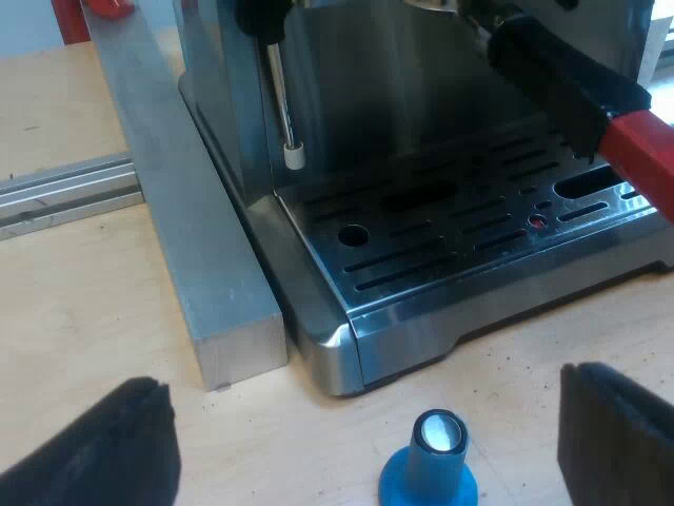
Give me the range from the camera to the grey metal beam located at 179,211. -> roughly 16.3 in
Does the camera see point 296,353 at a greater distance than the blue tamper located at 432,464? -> yes
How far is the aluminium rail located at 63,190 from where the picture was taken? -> roughly 18.3 in
